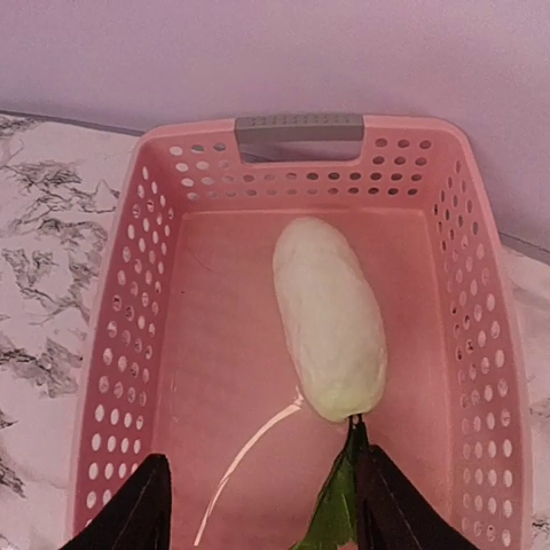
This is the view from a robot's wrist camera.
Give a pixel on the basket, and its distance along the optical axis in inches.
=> (126, 287), 8.5 in
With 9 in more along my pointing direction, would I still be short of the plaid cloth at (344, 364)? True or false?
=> I can't tell, because I don't see any plaid cloth.
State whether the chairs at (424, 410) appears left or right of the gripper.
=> I can't find the chairs in this picture.
